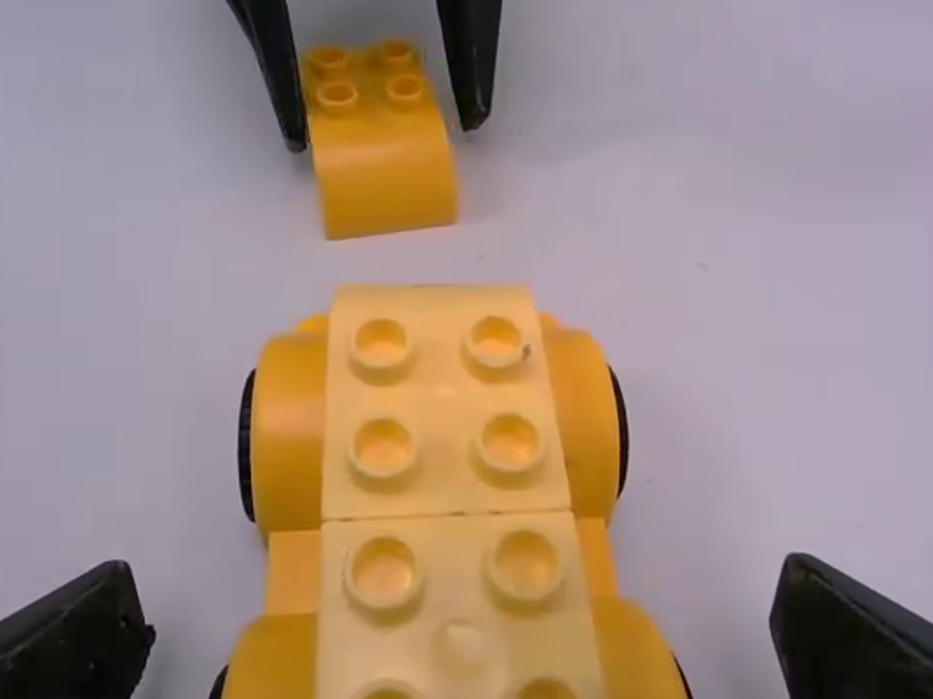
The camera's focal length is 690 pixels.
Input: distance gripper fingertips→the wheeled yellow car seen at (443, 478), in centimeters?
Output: 1.9 centimeters
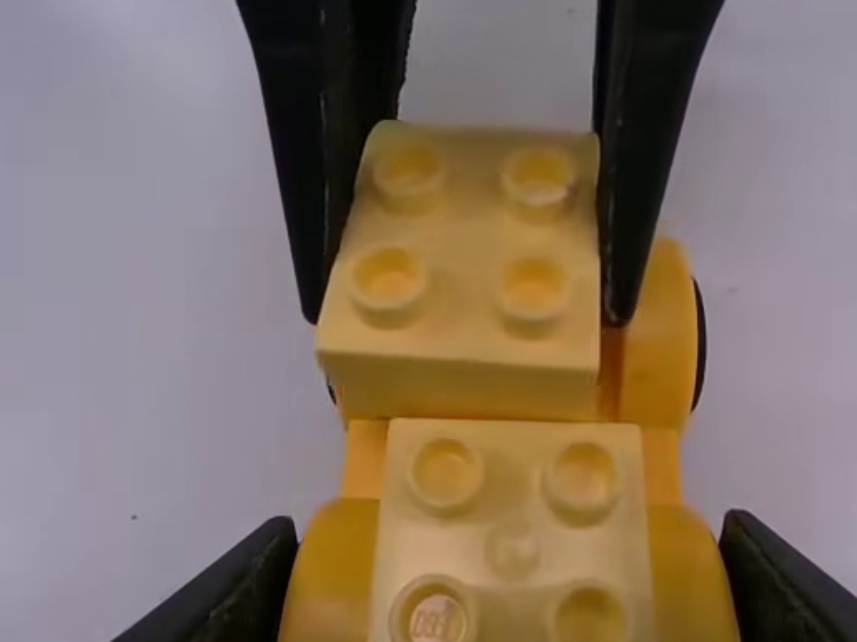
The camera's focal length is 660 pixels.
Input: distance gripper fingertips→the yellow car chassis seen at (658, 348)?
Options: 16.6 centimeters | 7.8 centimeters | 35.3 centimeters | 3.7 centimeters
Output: 3.7 centimeters
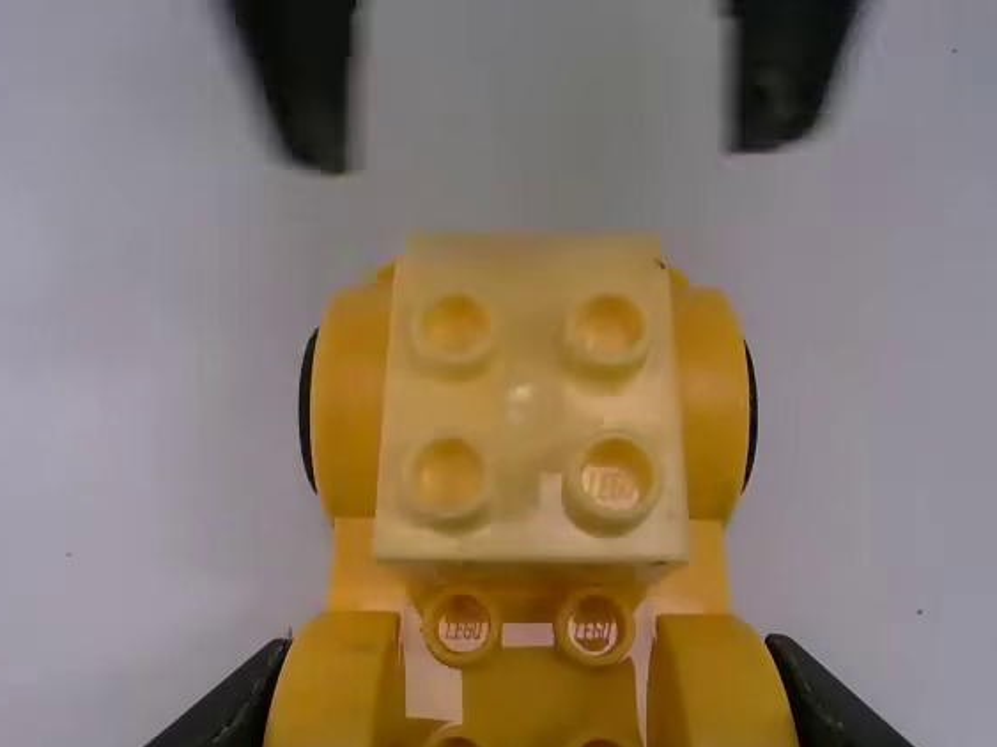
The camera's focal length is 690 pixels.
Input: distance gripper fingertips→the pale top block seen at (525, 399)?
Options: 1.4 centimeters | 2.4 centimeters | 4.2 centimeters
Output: 4.2 centimeters
